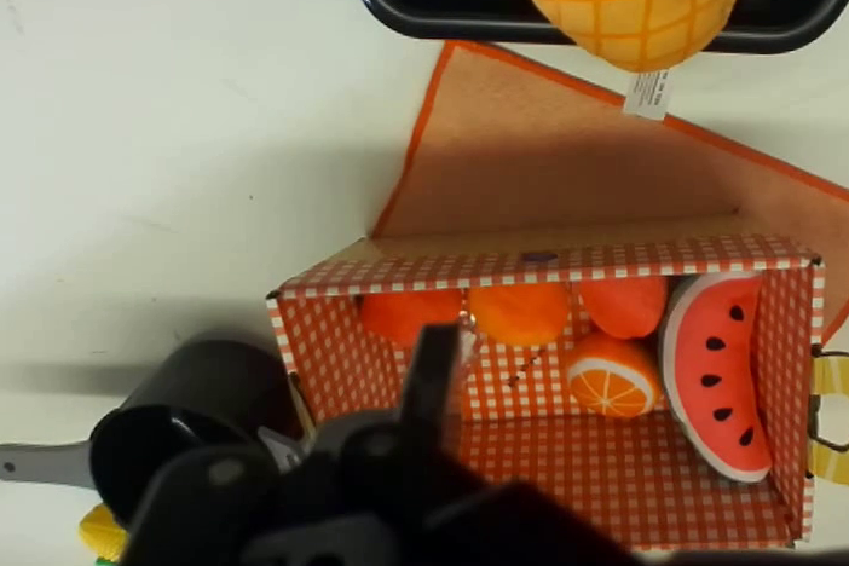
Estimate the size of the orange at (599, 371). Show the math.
True span ≈ 5.7 cm
Edges: (564, 360), (659, 392)
Apparent span = √((659 − 564)² + (392 − 360)²) = 100 px
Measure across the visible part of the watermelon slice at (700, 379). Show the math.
True span ≈ 4.7 cm
Edges: (664, 382), (752, 376)
Apparent span = √((752 − 664)² + (382 − 376)²) = 88 px
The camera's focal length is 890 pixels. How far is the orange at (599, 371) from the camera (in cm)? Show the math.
Depth = focal length × true span ÷ apparent span = 890 × 5.7 ÷ 100 = 50.7 cm
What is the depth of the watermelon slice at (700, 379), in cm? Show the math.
Depth = focal length × true span ÷ apparent span = 890 × 4.7 ÷ 88 = 47.5 cm
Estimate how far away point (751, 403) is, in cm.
48.0
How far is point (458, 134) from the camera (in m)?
0.495
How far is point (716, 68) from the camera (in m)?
0.471
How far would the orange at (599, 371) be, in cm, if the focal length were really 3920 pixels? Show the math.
Depth = focal length × true span ÷ apparent span = 3920 × 5.7 ÷ 100 = 223.4 cm
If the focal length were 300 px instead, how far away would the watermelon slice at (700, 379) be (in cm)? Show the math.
Depth = focal length × true span ÷ apparent span = 300 × 4.7 ÷ 88 = 16.0 cm
